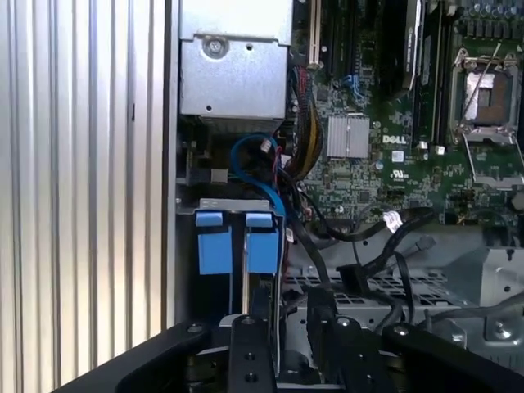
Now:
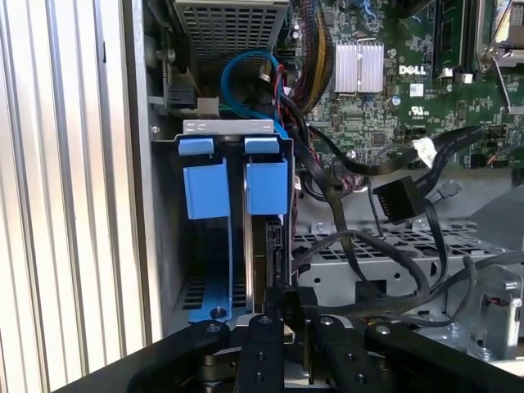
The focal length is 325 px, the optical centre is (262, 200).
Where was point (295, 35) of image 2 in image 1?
[294, 109]
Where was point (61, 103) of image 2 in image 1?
[94, 153]
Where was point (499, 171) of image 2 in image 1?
[470, 228]
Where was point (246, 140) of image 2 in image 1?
[248, 215]
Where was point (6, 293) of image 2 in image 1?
[31, 315]
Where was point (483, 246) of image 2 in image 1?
[449, 297]
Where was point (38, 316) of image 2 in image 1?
[56, 337]
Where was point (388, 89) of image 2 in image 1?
[373, 155]
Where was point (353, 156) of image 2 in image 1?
[341, 211]
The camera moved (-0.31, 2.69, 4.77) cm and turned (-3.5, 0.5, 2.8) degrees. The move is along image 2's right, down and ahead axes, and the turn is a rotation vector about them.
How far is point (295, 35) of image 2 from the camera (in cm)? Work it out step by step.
Same point in image 1: (294, 109)
Lens distortion: small
Corrected for the turn = (294, 109) rotated by (3.5, -0.5, -2.8) degrees = (287, 86)
Disparity in y = 86 - 35 = 51 px
Pixels from centre = 86 - 200 = -114 px
Depth = (focal length * move down - pixels from centre * move ahead) / disparity = (325 * 2.69 - (-114) * 4.77) / 51 = (874.25 - (-543.78)) / 51 = 1418.03 / 51 = 27.8 cm
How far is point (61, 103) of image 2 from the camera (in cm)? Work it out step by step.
Same point in image 1: (94, 153)
Lens distortion: small
Corrected for the turn = (94, 153) rotated by (3.5, -0.5, -2.8) degrees = (86, 141)
Disparity in y = 141 - 103 = 38 px
Pixels from centre = 141 - 200 = -59 px
Depth = (focal length * move down - pixels from centre * move ahead) / disparity = (325 * 2.69 - (-59) * 4.77) / 38 = (874.25 - (-281.43)) / 38 = 1155.68 / 38 = 30.4 cm
